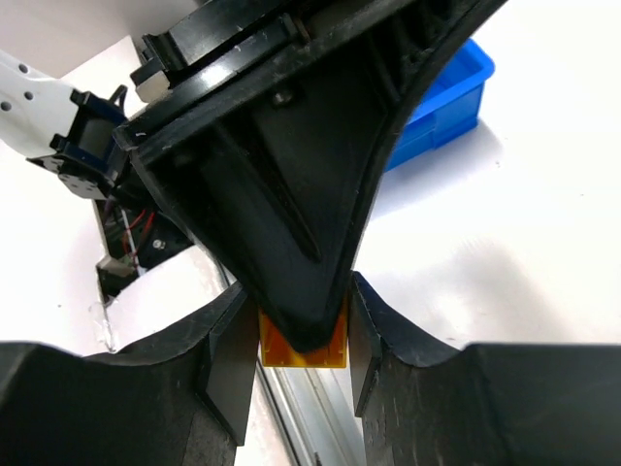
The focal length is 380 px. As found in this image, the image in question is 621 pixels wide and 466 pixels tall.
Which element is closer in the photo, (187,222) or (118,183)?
(187,222)

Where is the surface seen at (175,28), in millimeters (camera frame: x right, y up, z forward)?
(-35, 50, 93)

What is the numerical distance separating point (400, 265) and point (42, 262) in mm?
457

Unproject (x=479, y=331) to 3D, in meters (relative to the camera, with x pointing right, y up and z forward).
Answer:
(0.140, -0.088, 0.331)

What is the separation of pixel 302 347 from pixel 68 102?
333mm

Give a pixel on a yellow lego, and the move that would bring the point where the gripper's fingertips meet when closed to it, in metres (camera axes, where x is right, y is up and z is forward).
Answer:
[303, 361], offset (0.000, -0.028, -0.014)

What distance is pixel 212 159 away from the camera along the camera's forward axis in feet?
0.32

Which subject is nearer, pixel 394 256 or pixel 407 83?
pixel 407 83

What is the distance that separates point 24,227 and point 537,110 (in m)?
0.66

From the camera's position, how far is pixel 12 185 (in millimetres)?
557

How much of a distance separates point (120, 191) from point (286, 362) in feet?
1.18

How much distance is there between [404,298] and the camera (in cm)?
35.7

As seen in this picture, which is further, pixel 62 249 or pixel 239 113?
pixel 62 249

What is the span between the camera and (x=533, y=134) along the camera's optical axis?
1.240 feet

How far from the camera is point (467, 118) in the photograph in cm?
37.3

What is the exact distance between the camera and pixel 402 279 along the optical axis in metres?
0.36

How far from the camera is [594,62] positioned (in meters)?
0.39

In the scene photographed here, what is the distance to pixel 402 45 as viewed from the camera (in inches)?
3.29
